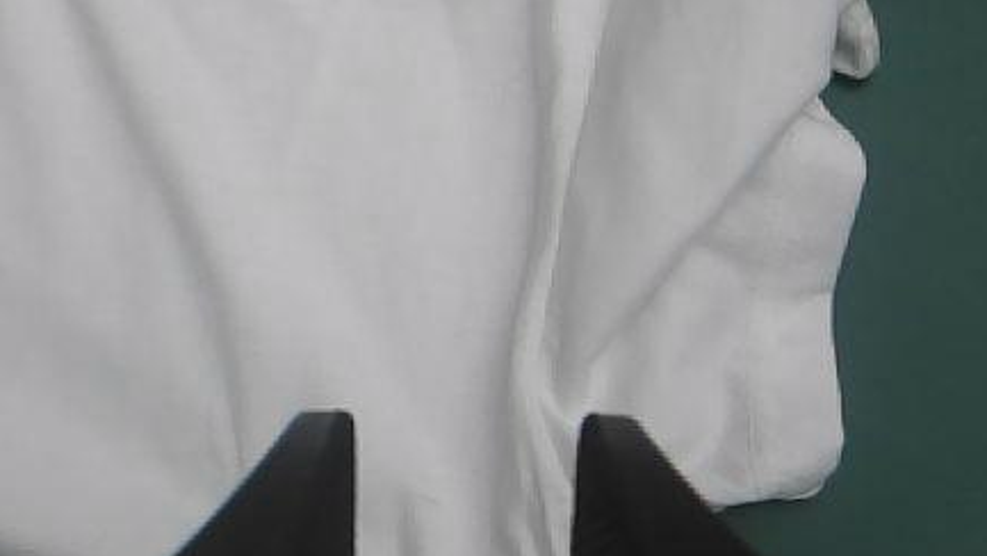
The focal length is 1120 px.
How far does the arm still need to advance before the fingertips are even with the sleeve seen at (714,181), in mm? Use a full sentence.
Projected onto the approach axis, the distance from the fingertips to the sleeve seen at (714,181) comes to 195 mm.

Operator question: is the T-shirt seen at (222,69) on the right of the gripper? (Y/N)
N.

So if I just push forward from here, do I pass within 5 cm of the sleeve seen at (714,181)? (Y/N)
N.

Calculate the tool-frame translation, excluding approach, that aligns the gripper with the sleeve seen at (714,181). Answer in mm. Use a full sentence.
Move the gripper 72 mm to the right and 34 mm down.

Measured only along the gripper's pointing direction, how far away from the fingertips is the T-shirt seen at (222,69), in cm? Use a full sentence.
For the fingertips to be even with the T-shirt seen at (222,69), the arm must advance 24.0 cm.

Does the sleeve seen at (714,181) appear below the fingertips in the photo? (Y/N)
N.

